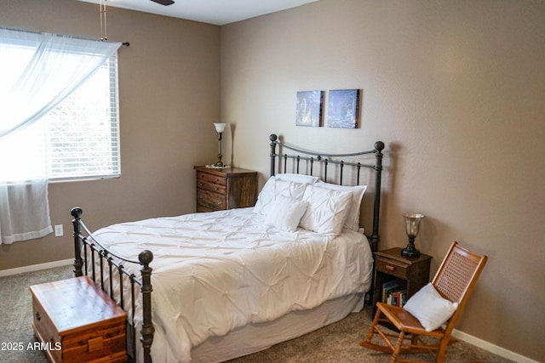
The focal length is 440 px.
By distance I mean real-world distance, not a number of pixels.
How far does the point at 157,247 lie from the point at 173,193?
230 centimetres

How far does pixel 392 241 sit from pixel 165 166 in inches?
111

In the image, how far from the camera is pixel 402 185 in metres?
3.50

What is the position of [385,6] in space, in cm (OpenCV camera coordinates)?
(92, -142, 354)

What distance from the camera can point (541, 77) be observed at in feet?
8.85

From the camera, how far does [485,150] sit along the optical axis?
2992 mm

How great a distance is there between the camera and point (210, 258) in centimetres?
284

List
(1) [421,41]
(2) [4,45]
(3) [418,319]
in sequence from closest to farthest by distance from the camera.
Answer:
1. (3) [418,319]
2. (1) [421,41]
3. (2) [4,45]

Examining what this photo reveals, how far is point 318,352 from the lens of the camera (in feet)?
9.75

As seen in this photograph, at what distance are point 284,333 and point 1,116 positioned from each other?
3195mm

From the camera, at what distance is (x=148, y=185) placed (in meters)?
5.05

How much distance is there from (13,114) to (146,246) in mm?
2131

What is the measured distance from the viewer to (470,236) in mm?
3102

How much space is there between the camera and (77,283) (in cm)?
301

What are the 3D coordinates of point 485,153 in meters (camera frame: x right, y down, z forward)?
(1.46, -0.19, 2.99)

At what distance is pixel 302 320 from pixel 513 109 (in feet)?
6.70

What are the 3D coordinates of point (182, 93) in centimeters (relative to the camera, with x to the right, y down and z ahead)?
(-107, -104, 518)

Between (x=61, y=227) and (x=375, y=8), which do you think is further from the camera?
(x=61, y=227)

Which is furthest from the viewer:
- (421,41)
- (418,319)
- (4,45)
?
(4,45)

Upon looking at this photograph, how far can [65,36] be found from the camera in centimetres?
427

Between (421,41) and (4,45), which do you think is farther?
(4,45)

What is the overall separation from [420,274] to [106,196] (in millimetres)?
3315

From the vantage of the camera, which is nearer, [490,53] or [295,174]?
[490,53]
